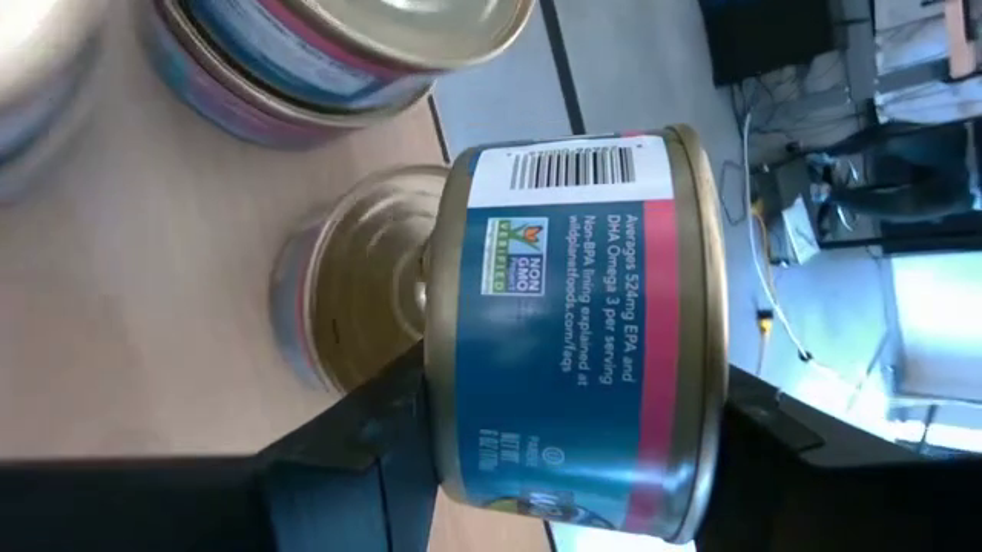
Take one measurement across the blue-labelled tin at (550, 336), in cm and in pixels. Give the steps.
Real size ~ 4.6 cm
Edge pixels: (427, 336), (726, 336)
Size in pixels = 726 - 427 = 299 px
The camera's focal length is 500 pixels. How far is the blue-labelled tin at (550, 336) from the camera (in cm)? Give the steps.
Depth = focal length * real size / size in pixels = 500 * 4.6 / 299 = 7.7 cm
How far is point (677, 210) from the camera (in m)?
0.079
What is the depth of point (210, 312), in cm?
15.0
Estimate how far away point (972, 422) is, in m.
3.032
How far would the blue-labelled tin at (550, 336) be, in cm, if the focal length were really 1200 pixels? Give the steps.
Depth = focal length * real size / size in pixels = 1200 * 4.6 / 299 = 18.5 cm
